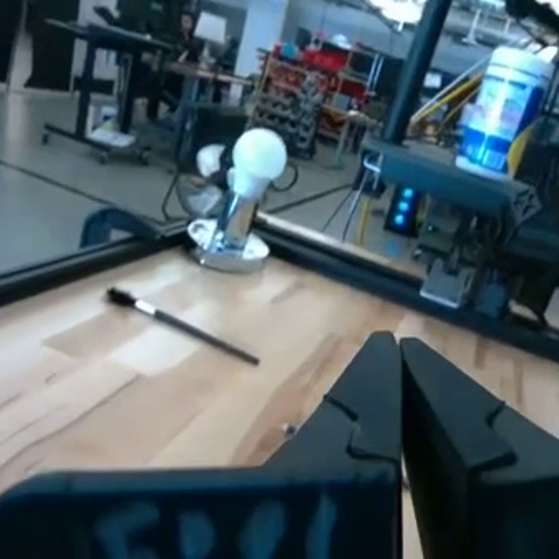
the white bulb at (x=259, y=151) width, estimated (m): 0.059
